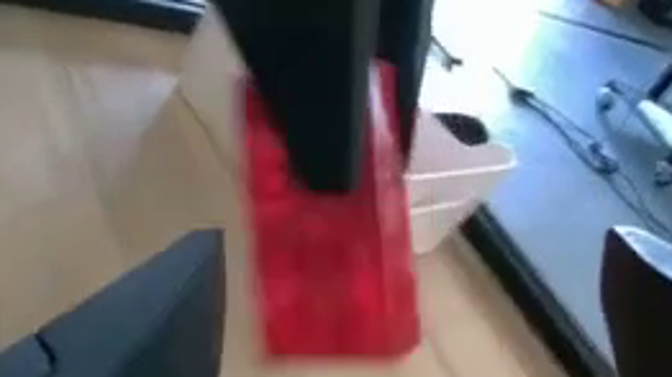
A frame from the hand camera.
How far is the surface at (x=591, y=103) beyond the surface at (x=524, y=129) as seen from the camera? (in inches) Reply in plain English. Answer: The extra depth of the surface at (x=591, y=103) over the surface at (x=524, y=129) is 22.7 inches.
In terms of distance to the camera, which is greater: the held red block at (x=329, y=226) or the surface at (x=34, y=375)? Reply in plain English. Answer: Between the held red block at (x=329, y=226) and the surface at (x=34, y=375), the greater distance from the camera belongs to the held red block at (x=329, y=226).
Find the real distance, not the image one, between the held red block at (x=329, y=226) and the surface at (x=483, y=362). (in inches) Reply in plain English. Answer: The Euclidean distance from the held red block at (x=329, y=226) to the surface at (x=483, y=362) measures 13.8 inches.
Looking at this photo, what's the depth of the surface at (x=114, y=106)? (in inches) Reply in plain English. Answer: The surface at (x=114, y=106) sits 19.4 inches from the camera.
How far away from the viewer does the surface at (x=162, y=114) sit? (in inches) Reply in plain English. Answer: The surface at (x=162, y=114) has a depth from the camera of 20.1 inches.
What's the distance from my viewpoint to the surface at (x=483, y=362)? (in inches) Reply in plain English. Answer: The depth of the surface at (x=483, y=362) is 18.9 inches.
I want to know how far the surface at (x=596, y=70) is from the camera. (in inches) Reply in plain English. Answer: From the viewpoint of this photo, the surface at (x=596, y=70) is 168.7 inches away.
